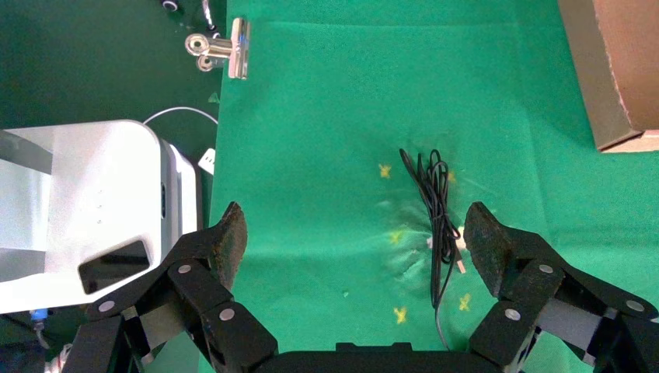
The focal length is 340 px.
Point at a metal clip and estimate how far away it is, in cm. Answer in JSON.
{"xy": [214, 50], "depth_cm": 34.6}
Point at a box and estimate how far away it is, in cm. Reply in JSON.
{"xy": [614, 101], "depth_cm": 33.0}
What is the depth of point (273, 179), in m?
0.347
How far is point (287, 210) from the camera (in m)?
0.340
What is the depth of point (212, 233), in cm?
11.9
